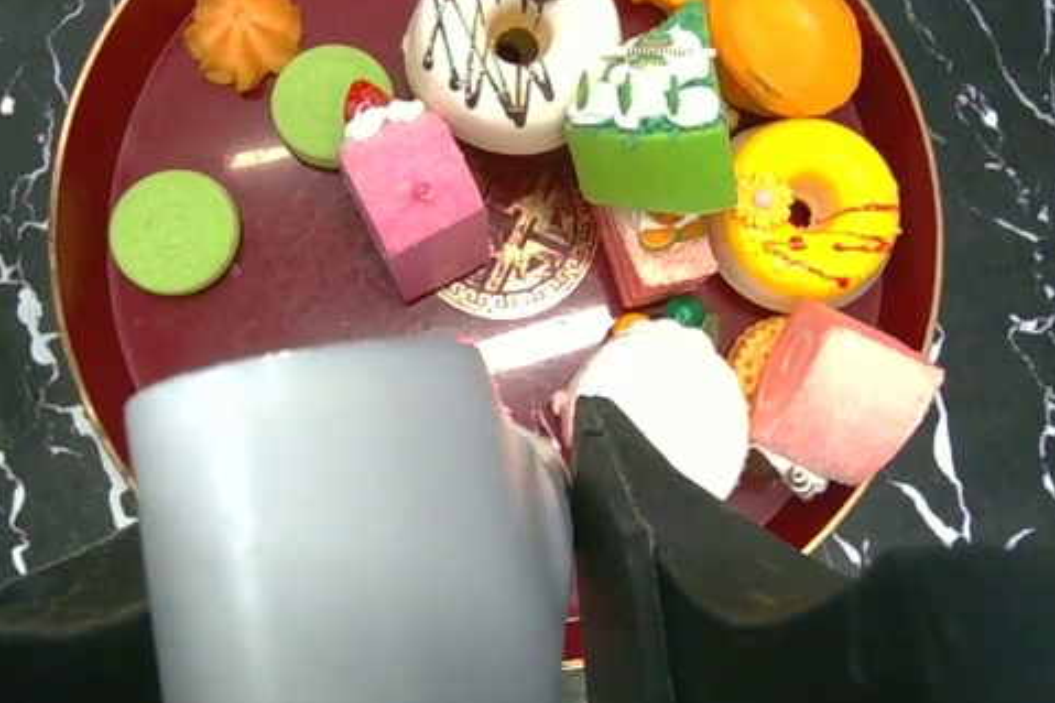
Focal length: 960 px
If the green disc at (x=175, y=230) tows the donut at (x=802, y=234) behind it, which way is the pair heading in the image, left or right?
Left.

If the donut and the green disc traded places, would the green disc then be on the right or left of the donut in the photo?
Right.

